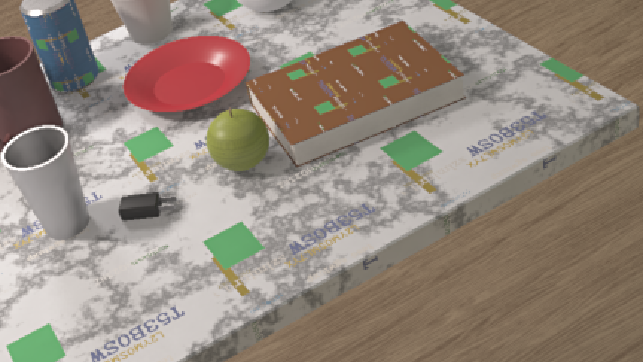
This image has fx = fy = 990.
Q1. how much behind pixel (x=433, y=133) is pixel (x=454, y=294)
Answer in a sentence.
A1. Pixel (x=454, y=294) is 840 mm farther back.

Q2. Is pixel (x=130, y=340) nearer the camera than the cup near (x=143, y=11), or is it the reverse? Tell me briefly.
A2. Should be pixel (x=130, y=340).

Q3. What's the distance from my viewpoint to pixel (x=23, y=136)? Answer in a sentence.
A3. It's about 983 mm away.

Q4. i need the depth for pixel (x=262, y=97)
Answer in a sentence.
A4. I'd estimate 1091 mm.

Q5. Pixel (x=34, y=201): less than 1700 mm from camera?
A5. Yep.

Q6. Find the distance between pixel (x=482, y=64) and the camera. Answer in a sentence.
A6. It's 1125 mm away.

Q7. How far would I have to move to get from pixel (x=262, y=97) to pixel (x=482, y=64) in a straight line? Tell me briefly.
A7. Approximately 249 mm.

